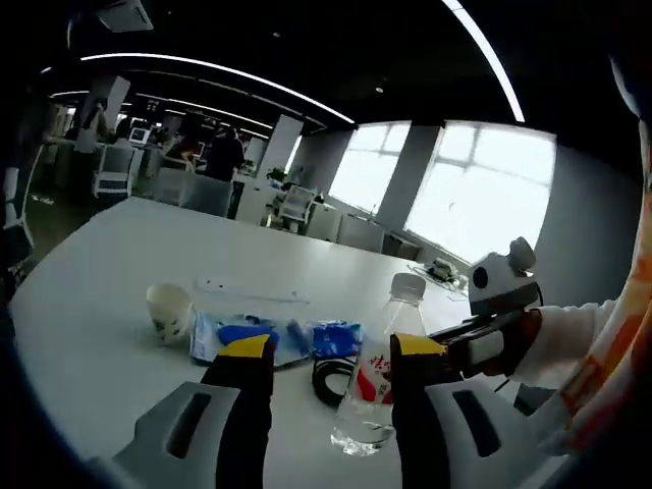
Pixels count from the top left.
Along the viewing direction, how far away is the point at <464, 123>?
2285 millimeters from the camera.
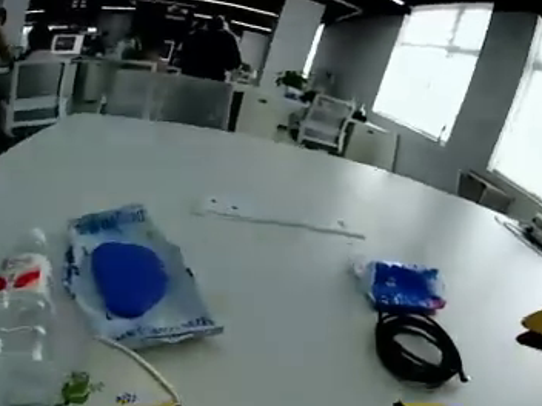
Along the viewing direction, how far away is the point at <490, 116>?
2414 millimeters from the camera.
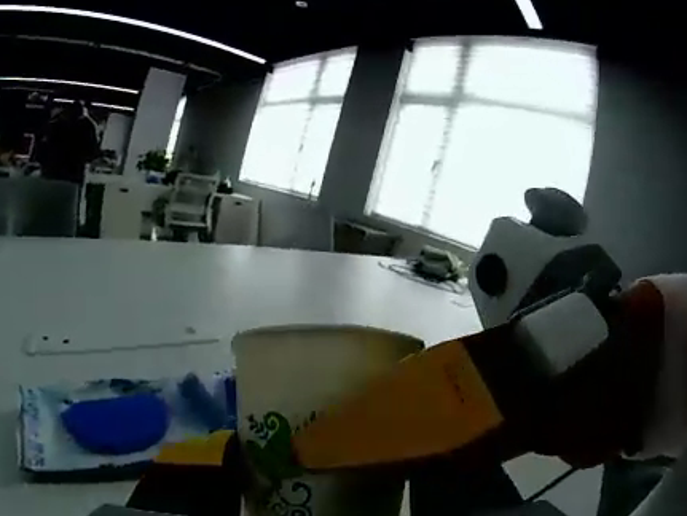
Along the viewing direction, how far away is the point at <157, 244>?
874 millimeters from the camera.
